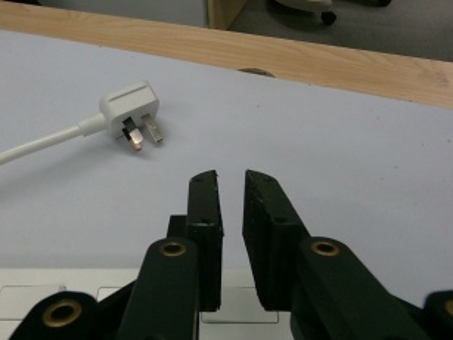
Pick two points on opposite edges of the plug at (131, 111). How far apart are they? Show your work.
Real size ≈ 3.4 cm
Edges: (122, 88), (142, 139)
Apparent size = √((142 - 122)² + (139 - 88)²) = 55 px
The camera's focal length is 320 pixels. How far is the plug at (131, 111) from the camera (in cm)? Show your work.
Depth = focal length × real size / apparent size = 320 × 3.4 / 55 = 19.8 cm
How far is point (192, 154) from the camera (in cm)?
21.5
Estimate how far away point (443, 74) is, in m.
0.28
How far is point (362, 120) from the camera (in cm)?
22.2
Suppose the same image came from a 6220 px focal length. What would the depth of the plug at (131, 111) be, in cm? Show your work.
Depth = focal length × real size / apparent size = 6220 × 3.4 / 55 = 384.5 cm
